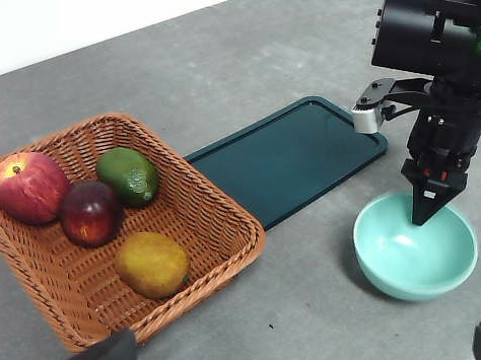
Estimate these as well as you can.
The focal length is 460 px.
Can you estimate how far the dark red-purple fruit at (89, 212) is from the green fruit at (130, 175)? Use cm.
6.2 centimetres
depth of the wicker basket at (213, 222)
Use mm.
484 millimetres
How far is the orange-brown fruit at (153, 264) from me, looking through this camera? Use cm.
42.6 centimetres
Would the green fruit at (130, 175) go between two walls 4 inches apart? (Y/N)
Y
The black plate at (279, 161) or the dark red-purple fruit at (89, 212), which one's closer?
the dark red-purple fruit
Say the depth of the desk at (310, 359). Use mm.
424 millimetres
